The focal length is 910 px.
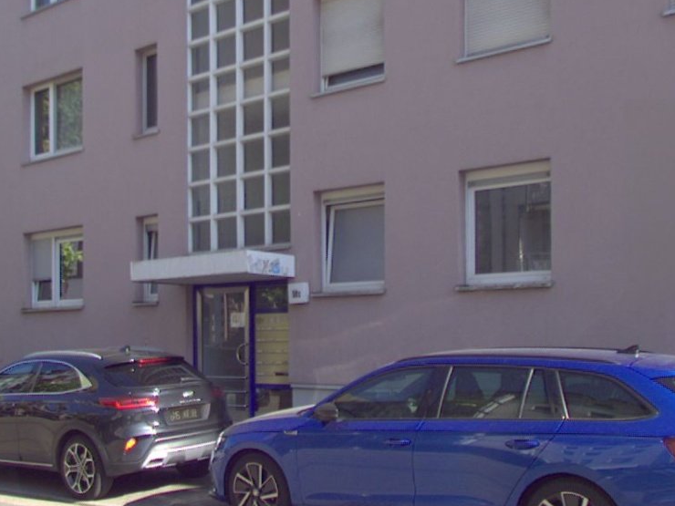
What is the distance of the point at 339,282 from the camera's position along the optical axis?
1291 cm

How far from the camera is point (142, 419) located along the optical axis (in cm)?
867

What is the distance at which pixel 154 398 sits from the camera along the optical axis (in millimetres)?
8933

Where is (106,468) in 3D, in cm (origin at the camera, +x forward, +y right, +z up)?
(874, -230, -207)

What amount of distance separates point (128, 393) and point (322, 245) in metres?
4.78

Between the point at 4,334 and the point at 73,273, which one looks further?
the point at 73,273

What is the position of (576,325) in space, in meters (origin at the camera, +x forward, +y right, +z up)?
(10.65, 2.66, -0.81)

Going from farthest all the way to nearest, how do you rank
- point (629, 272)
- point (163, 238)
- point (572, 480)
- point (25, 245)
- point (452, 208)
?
point (25, 245) → point (163, 238) → point (452, 208) → point (629, 272) → point (572, 480)

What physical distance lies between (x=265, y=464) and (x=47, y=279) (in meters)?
10.4

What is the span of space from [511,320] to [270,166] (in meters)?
6.43

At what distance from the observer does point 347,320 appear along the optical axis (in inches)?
489

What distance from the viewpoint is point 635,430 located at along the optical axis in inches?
235

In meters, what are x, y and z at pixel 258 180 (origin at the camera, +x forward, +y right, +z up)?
(13.76, -1.21, 1.05)

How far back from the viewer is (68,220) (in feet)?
52.5

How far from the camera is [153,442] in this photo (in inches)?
344

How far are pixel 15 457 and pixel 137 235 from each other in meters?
5.99

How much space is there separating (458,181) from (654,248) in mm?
2486

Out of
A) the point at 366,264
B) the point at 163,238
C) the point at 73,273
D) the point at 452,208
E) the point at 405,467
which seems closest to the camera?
the point at 405,467

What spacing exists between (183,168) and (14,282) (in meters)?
4.83

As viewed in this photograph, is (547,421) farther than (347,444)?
No

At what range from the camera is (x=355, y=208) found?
13005 millimetres

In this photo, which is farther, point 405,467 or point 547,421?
point 405,467

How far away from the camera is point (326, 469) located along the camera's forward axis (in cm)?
712
